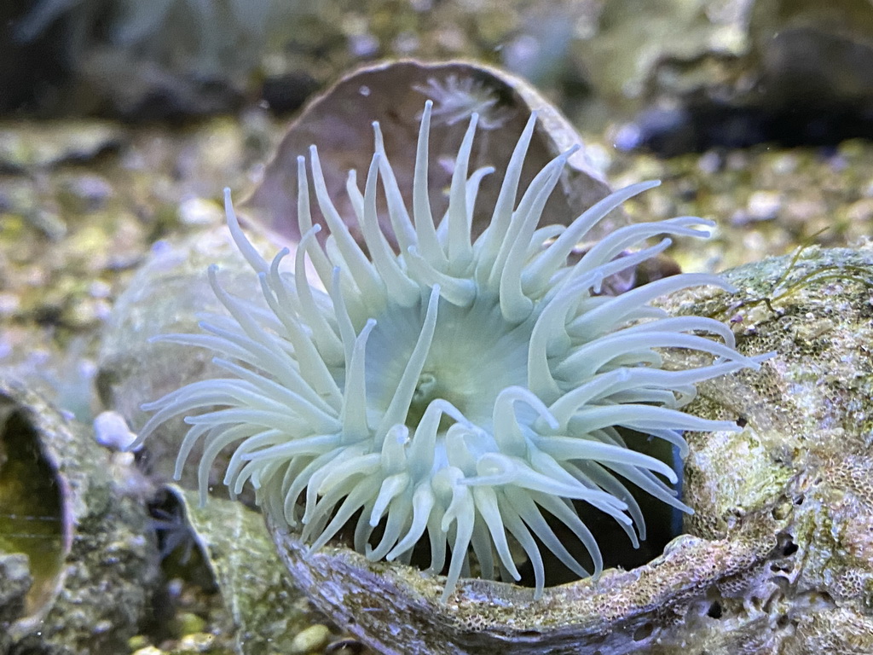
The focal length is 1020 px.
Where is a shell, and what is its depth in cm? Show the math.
Pixel: (399, 130)
Endpoints: (279, 148), (577, 133)
Apparent size = √((577 - 279)² + (148 - 133)²) = 298 px
Physical size ≈ 4.2 cm
Distance from the camera = focal length × physical size / apparent size = 1020 × 4.2 / 298 = 14.4 cm
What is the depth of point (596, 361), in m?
0.102
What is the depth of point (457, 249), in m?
0.112
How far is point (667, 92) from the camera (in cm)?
19.6
